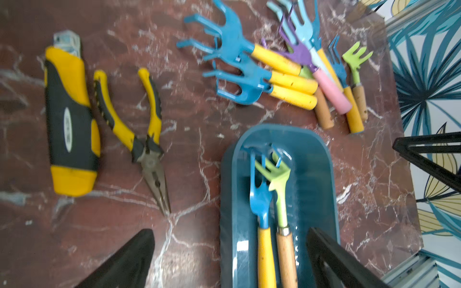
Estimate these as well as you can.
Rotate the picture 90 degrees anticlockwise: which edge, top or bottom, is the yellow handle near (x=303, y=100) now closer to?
Top
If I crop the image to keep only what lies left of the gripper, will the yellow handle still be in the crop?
No
